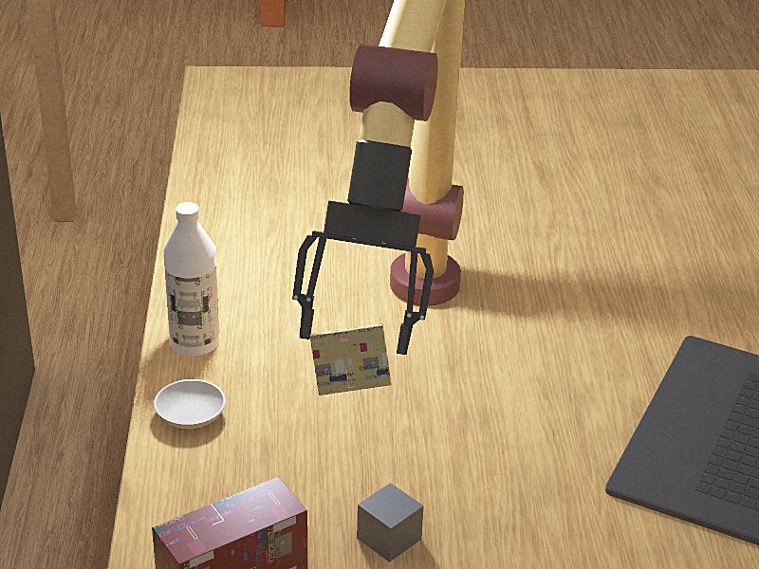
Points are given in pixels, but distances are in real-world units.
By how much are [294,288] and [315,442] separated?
279 mm

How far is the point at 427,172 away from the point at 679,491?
55.6 cm

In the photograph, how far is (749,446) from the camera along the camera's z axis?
1.90m

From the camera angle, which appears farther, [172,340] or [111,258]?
[111,258]

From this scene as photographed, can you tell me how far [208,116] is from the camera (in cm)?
260.3

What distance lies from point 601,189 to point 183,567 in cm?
112.0

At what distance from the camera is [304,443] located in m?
1.90

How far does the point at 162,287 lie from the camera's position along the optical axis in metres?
2.17

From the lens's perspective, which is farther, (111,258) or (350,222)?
(111,258)

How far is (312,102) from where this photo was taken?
8.705ft

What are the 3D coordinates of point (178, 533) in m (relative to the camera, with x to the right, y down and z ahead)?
(-0.219, 0.272, 1.620)

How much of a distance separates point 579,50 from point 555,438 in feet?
9.08

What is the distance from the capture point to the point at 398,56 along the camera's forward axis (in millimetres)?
1665

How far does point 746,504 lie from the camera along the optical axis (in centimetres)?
180.8

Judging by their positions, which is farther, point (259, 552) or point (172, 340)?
point (172, 340)

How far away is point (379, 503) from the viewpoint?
1.73 meters

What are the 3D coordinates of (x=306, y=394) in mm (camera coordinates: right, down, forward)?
(-97, 147, 1979)
